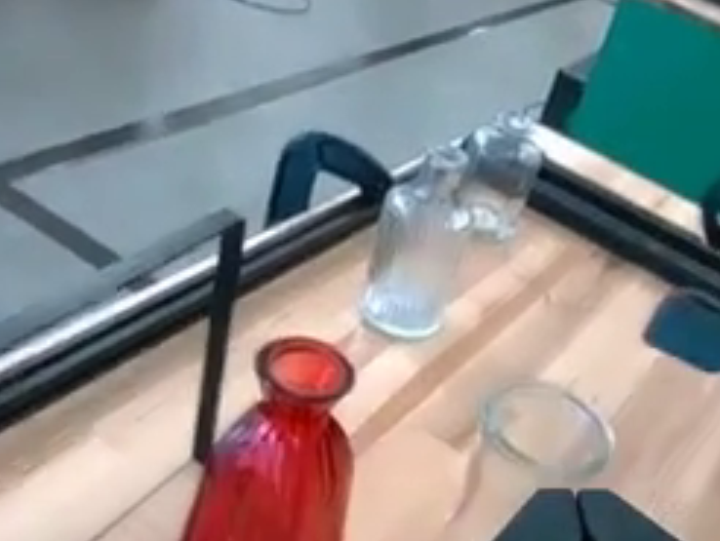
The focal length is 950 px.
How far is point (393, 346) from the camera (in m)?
0.64
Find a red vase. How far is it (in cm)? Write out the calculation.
Position in the image: (273, 478)
Edge pixels: (208, 454), (347, 499)
Size in the image = √((347 - 208)² + (499 - 454)²) = 146 px
Actual size ≈ 5.8 cm
Depth = focal length × actual size / size in the image = 950 × 5.8 / 146 = 37.7 cm
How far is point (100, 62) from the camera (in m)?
2.76
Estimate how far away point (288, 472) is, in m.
0.36
